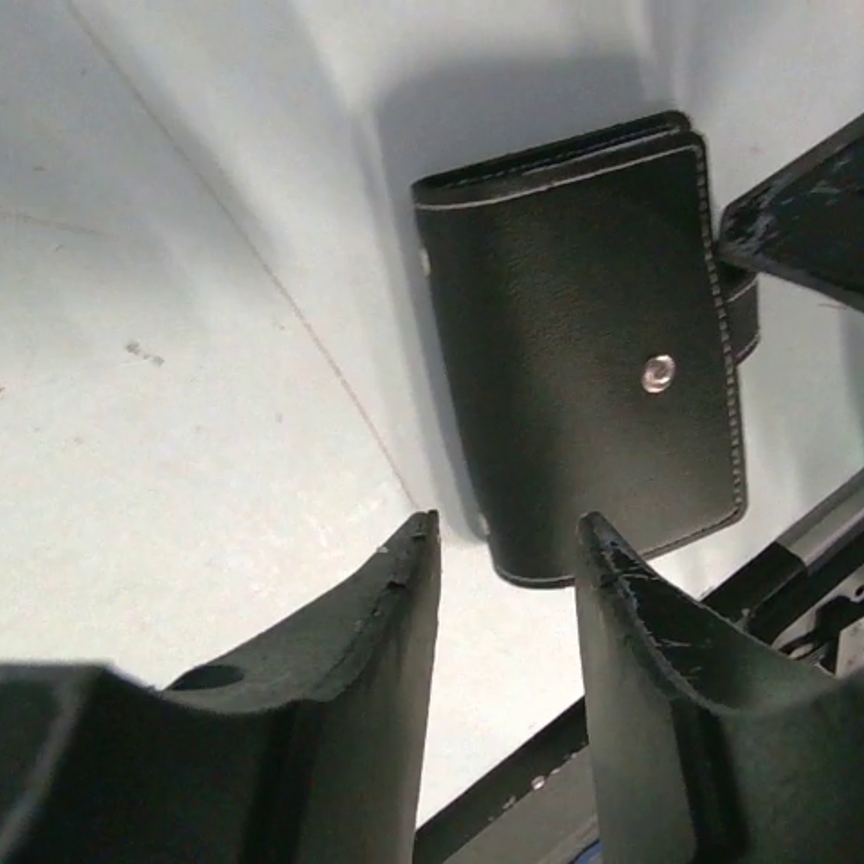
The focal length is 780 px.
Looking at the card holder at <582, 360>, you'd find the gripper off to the left in this shot.
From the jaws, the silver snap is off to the right as seen in the photo.
